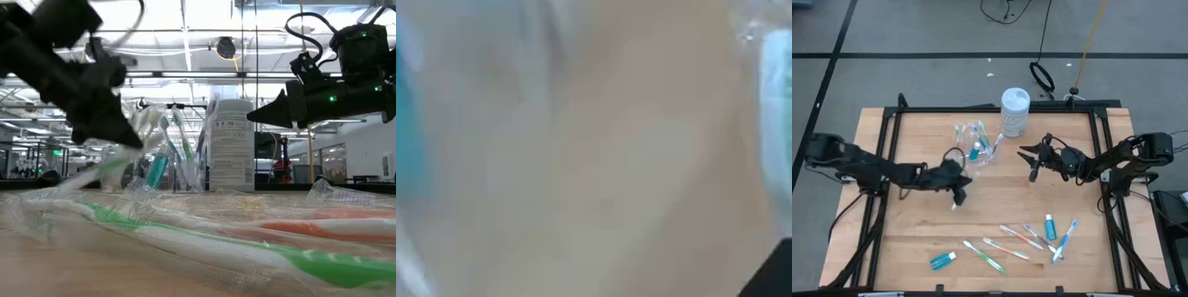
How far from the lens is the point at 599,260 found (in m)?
0.193

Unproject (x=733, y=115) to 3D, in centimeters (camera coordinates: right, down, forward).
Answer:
(5.0, -1.2, 22.4)

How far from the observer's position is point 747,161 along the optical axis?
0.213 meters

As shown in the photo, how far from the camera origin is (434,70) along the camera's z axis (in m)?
0.231

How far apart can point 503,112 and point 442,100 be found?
2.0cm

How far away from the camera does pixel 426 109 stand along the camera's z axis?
222 mm

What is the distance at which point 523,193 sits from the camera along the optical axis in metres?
0.205

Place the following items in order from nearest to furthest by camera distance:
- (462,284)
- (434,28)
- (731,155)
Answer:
(462,284) → (731,155) → (434,28)

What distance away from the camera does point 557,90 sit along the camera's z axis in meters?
0.228

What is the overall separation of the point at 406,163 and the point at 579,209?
0.173 ft

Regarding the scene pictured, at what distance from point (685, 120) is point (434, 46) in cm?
8.9

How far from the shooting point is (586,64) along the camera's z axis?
234 mm

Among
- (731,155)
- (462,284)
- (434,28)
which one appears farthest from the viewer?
(434,28)

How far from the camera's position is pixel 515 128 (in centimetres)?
21.9

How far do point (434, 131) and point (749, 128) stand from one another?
0.336 ft

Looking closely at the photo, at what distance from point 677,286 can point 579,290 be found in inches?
1.11

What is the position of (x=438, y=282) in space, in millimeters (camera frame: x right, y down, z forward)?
(-41, 37, 189)

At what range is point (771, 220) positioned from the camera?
201 millimetres

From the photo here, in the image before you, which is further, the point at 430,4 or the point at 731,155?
the point at 430,4

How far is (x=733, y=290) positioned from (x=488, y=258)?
0.071 m

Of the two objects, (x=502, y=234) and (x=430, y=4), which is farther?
(x=430, y=4)

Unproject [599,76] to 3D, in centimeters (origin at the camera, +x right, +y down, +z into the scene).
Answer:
(0.3, -2.5, 23.2)
